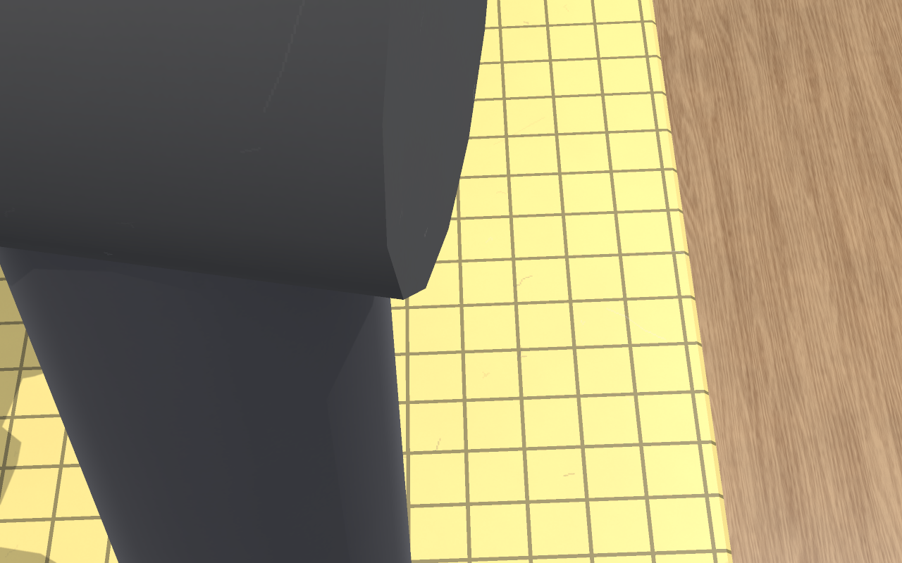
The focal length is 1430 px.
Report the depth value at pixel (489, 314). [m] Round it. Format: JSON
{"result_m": 0.59}
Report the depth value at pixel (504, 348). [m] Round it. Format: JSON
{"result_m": 0.58}
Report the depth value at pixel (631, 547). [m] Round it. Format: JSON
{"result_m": 0.53}
